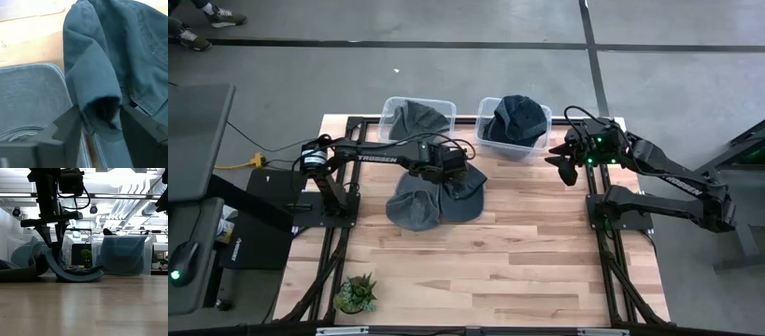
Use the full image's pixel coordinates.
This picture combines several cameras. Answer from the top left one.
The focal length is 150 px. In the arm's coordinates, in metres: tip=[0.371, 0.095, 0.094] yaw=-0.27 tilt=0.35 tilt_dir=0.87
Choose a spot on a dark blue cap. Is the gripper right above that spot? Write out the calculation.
Dark blue cap: at (144, 60)
Where the gripper would land: (103, 111)
Offset right in the image ~ 0.062 m
Offset up in the image ~ 0.045 m
Image right, in the arm's axes = (cos(yaw), sin(yaw)) = (cos(-0.27), sin(-0.27)) = (0.964, -0.267)
Image up, in the arm's axes = (-sin(yaw), cos(yaw)) = (0.267, 0.964)
Move = offset right * image right + offset up * image up = 0.062 * (0.964, -0.267) + 0.045 * (0.267, 0.964) = (0.072, 0.027) m
Goal = tip + move = (0.371, 0.095) + (0.072, 0.027) = (0.443, 0.122) m
Distance to move = sqrt(0.072**2 + 0.027**2) = 0.077 m
Lined up (within 0.02 m)? 0.077 >= 0.02, so no
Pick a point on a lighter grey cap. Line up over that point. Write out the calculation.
Lighter grey cap: at (0, 102)
Where the gripper would land: (103, 111)
Offset right in the image ~ -0.102 m
Offset up in the image ~ -0.002 m
Image right, in the arm's axes = (cos(yaw), sin(yaw)) = (cos(-0.27), sin(-0.27)) = (0.964, -0.267)
Image up, in the arm's axes = (-sin(yaw), cos(yaw)) = (0.267, 0.964)
Move = offset right * image right + offset up * image up = -0.102 * (0.964, -0.267) + (-0.002) * (0.267, 0.964) = (-0.099, 0.025) m
Goal = tip + move = (0.371, 0.095) + (-0.099, 0.025) = (0.272, 0.120) m
Distance to move = sqrt((-0.099)**2 + 0.025**2) = 0.102 m
Lined up already (within 0.02 m)? 0.102 >= 0.02, so no
